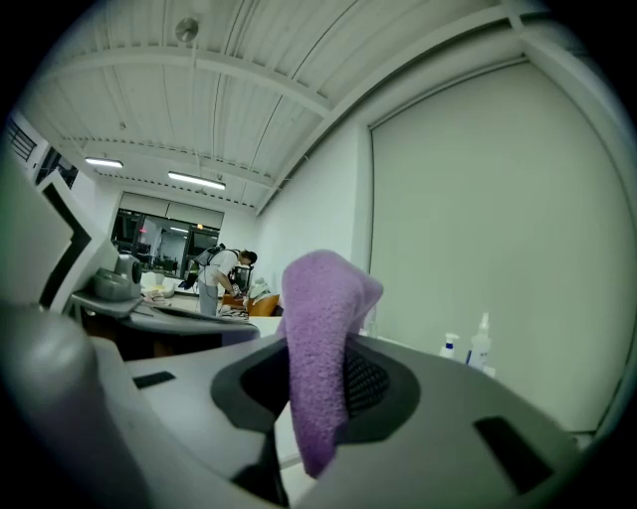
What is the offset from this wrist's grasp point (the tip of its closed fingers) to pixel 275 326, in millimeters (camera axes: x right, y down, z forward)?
(-233, 328, 650)

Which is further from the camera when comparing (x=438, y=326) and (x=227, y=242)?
(x=227, y=242)

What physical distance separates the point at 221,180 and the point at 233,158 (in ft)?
3.213

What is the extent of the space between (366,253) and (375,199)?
1.401ft

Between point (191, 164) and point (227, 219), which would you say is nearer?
point (191, 164)

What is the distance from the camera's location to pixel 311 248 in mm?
1381

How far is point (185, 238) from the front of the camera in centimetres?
335.8

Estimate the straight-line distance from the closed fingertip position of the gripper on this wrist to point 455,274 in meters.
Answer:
0.787

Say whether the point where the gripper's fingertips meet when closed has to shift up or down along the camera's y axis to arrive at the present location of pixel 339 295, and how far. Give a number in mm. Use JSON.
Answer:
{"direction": "up", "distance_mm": 27}

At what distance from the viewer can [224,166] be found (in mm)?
2254

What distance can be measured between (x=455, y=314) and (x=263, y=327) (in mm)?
932

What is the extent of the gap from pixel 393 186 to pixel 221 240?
171.67 inches

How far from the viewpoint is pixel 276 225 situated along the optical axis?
253.9 cm

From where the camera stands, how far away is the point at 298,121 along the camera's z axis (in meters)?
1.501

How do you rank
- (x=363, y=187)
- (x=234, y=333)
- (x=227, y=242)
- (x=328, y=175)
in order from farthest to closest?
(x=227, y=242)
(x=328, y=175)
(x=363, y=187)
(x=234, y=333)

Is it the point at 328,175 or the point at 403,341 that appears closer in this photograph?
the point at 403,341

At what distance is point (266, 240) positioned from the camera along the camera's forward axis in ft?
9.728

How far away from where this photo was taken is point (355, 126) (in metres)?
1.144

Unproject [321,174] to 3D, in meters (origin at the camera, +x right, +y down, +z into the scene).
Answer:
(0.027, -0.885, 1.503)

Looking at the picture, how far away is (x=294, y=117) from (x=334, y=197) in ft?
4.276

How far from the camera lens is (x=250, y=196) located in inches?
142.60

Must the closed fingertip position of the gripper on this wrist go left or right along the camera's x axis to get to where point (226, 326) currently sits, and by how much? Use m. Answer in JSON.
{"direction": "left", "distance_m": 0.062}

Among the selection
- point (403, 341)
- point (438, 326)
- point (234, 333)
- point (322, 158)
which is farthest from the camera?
point (322, 158)

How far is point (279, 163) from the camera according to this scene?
92.26 inches

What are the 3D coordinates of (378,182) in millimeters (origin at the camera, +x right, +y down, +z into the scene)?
(460, -576, 1057)

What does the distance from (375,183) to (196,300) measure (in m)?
4.494

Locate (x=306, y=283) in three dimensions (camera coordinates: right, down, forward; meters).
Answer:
(-0.009, 0.019, 0.101)
